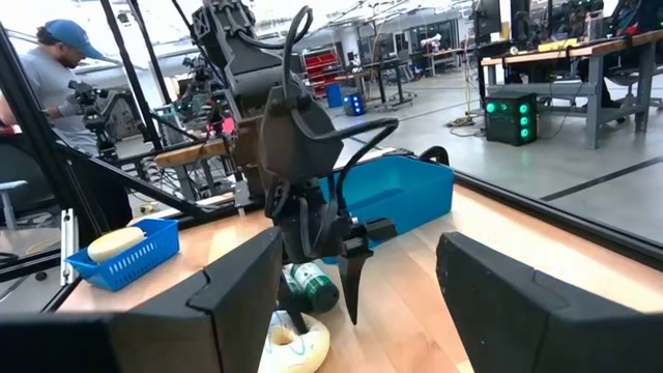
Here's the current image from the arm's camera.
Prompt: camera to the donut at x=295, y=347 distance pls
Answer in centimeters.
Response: 30.2 cm

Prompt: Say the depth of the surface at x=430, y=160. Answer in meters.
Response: 0.755 m

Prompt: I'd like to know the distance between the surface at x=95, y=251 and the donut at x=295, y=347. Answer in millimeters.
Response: 393 mm

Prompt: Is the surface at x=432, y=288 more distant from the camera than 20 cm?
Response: yes

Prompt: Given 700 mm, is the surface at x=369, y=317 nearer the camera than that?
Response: yes

